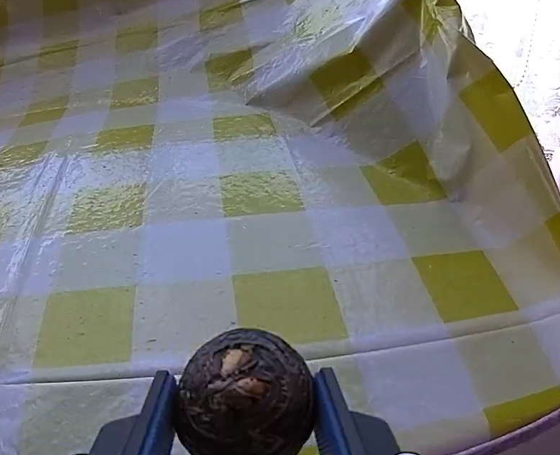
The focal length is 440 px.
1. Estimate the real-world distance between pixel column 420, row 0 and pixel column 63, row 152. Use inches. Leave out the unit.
13.7
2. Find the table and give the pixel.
column 176, row 204
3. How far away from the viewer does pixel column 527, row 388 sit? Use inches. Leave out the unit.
7.8
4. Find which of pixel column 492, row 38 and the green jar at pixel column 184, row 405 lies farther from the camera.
Not visible.
